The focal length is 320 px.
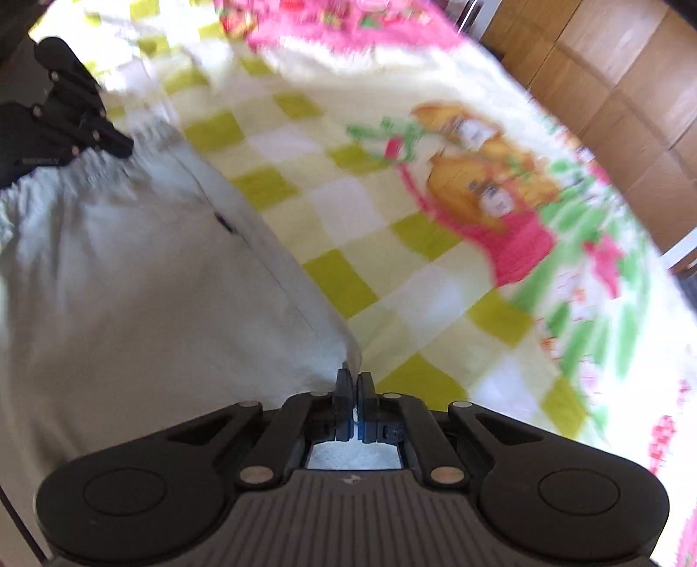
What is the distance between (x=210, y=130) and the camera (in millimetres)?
286

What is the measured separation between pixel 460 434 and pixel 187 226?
230 mm

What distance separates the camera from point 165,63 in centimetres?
29.5

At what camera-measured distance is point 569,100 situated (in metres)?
1.222

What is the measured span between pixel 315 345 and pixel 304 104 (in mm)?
312

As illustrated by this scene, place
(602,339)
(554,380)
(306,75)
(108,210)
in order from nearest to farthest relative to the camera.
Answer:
1. (108,210)
2. (554,380)
3. (602,339)
4. (306,75)

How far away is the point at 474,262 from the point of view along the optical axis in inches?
11.38

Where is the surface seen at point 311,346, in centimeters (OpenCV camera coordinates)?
(-2.3, 2.6, 18.7)

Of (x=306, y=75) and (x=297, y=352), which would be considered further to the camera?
(x=306, y=75)

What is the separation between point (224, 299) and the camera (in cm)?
20.4

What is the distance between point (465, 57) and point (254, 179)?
29.87 inches

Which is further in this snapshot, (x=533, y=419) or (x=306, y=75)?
(x=306, y=75)

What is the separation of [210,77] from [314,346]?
37.3 cm

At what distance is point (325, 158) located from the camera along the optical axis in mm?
303

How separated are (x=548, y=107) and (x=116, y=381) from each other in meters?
2.097

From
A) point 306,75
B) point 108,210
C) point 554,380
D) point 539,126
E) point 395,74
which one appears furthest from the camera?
point 539,126

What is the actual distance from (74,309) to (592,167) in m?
1.001

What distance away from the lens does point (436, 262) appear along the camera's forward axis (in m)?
0.275

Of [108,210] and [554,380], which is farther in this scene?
[554,380]

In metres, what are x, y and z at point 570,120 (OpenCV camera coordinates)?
(1.233, -1.014, 1.288)

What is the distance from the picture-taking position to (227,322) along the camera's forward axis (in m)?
0.198

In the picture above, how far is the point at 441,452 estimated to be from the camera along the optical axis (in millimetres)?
62

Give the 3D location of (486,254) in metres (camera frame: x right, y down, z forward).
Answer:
(0.135, -0.048, 0.301)
